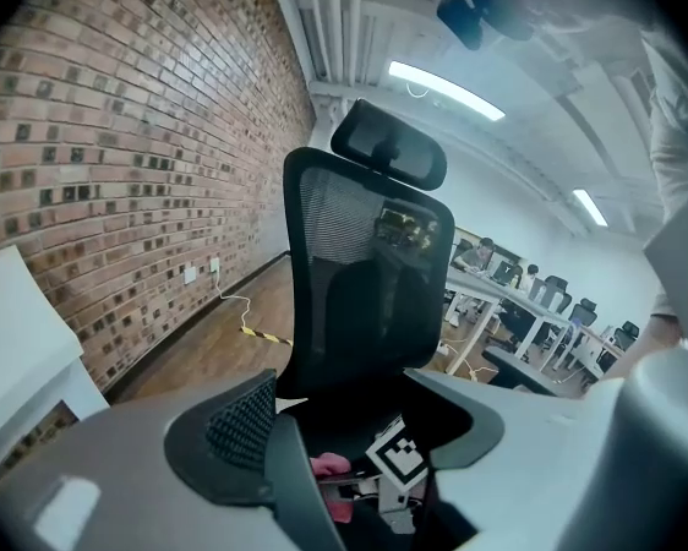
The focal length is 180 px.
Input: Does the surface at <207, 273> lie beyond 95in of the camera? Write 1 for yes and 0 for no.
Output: 0
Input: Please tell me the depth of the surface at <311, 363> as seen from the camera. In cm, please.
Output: 34.4
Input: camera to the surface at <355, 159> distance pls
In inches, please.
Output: 16.5
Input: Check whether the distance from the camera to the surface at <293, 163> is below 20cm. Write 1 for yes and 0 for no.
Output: 0
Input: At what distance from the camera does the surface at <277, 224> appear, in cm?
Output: 221.7
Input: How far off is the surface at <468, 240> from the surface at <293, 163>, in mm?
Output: 3310
